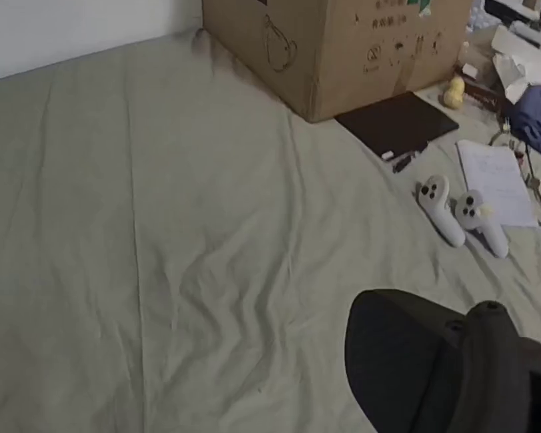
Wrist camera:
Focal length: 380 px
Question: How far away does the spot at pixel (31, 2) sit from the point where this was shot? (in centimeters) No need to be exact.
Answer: Close to 76 centimeters.

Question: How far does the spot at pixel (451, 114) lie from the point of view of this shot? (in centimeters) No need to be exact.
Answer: It's 87 centimeters away.

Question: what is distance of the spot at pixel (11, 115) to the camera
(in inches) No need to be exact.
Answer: Depth: 28 inches.

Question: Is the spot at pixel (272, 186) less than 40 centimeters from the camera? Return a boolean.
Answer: false

